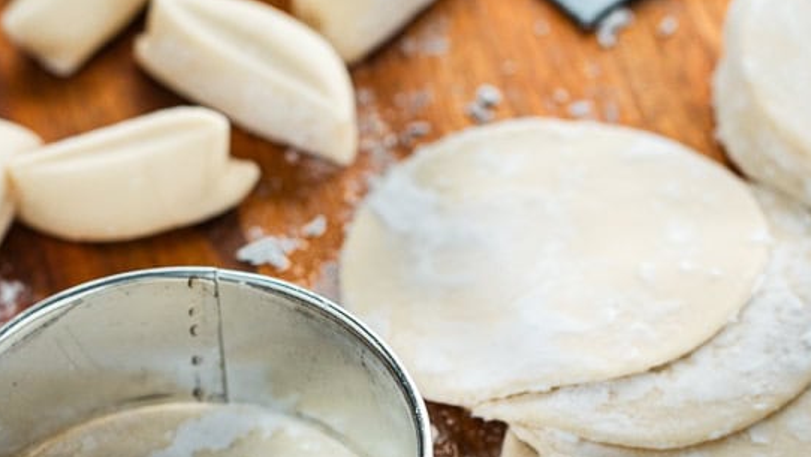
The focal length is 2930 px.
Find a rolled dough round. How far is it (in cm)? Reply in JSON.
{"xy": [548, 256], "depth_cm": 57.9}
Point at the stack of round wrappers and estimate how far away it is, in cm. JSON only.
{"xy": [663, 367], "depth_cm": 55.8}
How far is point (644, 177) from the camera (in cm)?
59.2
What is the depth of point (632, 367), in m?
0.554
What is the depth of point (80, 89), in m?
0.643
